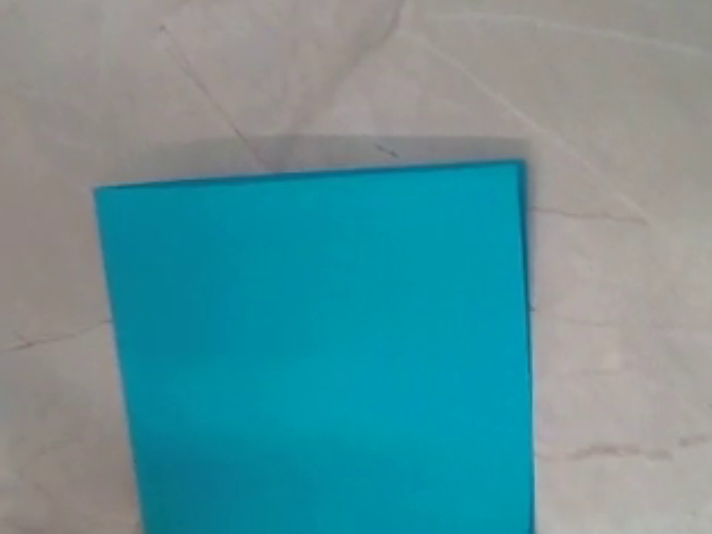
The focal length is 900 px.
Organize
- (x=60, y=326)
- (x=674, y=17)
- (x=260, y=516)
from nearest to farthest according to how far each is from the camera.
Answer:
(x=674, y=17) < (x=260, y=516) < (x=60, y=326)

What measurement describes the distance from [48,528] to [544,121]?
0.17 meters

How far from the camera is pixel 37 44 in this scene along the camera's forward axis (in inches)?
8.27

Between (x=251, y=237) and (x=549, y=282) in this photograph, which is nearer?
(x=549, y=282)

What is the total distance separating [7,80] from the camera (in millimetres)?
217

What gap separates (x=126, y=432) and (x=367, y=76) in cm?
10.7

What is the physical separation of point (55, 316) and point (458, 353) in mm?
109

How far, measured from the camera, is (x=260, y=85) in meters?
0.18

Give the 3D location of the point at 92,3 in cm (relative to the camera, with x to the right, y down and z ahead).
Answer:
(-5.9, -5.9, 19.9)

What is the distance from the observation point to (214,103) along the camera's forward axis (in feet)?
0.61

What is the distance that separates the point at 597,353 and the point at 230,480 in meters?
0.09

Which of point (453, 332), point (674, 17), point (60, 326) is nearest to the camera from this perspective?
point (674, 17)

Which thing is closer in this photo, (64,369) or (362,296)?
(362,296)

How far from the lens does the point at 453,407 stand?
16.9cm

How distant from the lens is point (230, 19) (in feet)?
0.59

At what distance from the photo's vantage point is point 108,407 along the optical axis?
0.711 feet

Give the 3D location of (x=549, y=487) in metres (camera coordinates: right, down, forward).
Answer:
(0.034, 0.040, 0.162)

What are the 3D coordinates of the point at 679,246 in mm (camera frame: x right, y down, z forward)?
(50, -3, 145)

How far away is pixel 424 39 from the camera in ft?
0.53

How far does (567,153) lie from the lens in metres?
0.15

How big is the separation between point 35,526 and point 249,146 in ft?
0.43

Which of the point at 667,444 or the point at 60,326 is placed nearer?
the point at 667,444

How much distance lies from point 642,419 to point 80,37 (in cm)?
14.4
